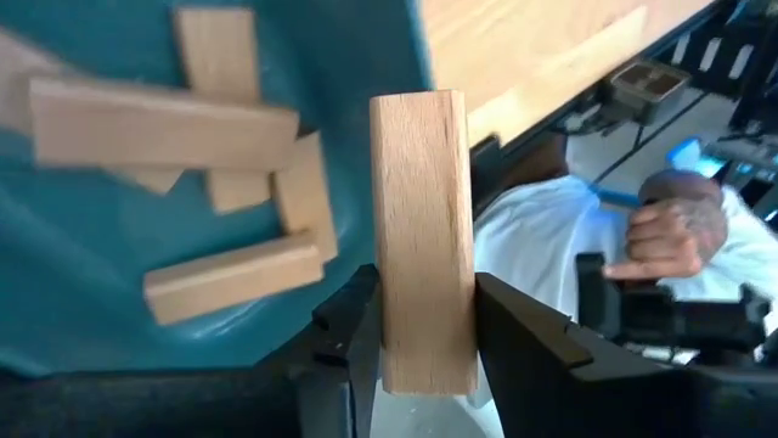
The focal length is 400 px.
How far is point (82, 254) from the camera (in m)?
0.150
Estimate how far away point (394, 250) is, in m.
0.096
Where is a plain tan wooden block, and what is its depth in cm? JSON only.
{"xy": [417, 121], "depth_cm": 9.4}
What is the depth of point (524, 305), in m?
0.082
